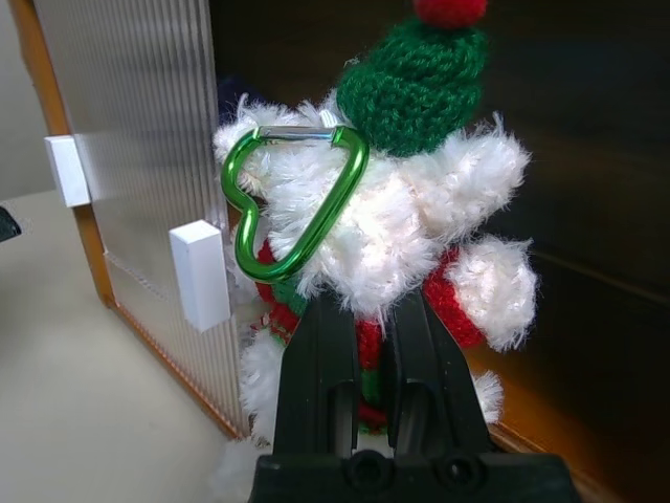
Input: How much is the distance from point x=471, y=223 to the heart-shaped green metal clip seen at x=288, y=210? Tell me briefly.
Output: roughly 4.2cm
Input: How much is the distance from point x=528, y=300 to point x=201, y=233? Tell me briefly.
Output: roughly 15.1cm
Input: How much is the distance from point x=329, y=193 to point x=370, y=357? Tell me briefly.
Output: roughly 3.6cm
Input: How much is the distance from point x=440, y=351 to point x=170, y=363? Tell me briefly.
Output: roughly 31.9cm
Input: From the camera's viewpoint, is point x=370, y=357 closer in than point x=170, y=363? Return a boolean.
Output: True
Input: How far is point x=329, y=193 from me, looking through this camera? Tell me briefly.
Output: 9.0cm.
